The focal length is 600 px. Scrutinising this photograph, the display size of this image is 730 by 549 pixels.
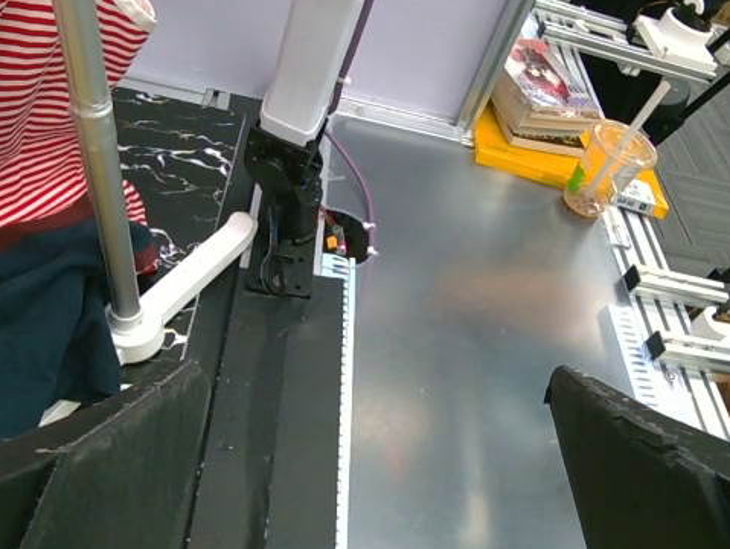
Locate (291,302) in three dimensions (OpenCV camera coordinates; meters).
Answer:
(-0.078, 0.030, 0.639)

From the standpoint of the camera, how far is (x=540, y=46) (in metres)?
1.01

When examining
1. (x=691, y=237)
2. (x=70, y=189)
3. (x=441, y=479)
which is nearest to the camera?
(x=441, y=479)

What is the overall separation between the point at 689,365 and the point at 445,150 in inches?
17.67

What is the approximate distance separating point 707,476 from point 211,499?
0.48 meters

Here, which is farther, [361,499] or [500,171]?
[500,171]

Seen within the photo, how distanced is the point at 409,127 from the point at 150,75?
0.39 m

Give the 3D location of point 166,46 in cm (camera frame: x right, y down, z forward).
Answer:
(-28.5, -32.8, 87.1)

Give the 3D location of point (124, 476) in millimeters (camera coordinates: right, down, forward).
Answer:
(-40, 34, 100)

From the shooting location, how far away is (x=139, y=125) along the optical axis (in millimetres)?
764

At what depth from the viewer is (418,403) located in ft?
1.96

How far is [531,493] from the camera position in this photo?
1.844ft

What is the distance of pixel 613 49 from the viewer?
1251 millimetres

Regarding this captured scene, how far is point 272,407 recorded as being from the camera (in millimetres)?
556

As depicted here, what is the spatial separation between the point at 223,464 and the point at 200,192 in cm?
33.9

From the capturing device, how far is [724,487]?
0.238 feet

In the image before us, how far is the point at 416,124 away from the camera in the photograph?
3.006 feet

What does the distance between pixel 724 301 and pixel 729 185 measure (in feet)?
7.63

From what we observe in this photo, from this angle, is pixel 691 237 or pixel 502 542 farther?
pixel 691 237

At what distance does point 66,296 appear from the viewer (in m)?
0.45

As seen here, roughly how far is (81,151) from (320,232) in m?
0.35

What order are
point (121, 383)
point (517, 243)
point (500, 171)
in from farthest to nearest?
1. point (500, 171)
2. point (517, 243)
3. point (121, 383)
